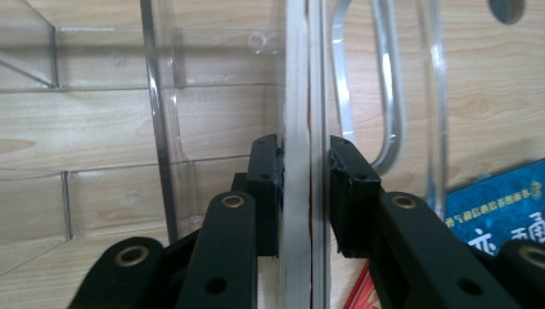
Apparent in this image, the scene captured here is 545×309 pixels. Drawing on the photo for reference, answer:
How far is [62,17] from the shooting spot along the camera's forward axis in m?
0.193

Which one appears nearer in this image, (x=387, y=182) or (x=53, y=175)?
(x=53, y=175)

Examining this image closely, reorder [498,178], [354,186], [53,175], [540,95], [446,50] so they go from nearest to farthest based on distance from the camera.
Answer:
[354,186] → [53,175] → [498,178] → [446,50] → [540,95]

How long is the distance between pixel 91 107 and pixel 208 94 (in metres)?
0.082

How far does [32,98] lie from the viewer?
18.7cm

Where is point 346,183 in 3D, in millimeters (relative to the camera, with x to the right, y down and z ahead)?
(21, 8, 80)

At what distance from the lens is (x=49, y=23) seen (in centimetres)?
19.1

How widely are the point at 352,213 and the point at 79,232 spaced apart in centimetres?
19.5

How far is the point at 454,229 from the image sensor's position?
0.227m

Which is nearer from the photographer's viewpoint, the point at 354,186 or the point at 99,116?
the point at 354,186

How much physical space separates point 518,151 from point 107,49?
0.385m

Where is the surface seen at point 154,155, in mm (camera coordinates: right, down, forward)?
(-86, 0, 204)

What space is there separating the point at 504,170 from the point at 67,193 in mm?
384

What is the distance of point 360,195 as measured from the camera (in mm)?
78

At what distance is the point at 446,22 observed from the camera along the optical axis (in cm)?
26.6

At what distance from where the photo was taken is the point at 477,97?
10.71 inches

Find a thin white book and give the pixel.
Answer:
(296,155)

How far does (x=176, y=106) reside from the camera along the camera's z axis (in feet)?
0.683
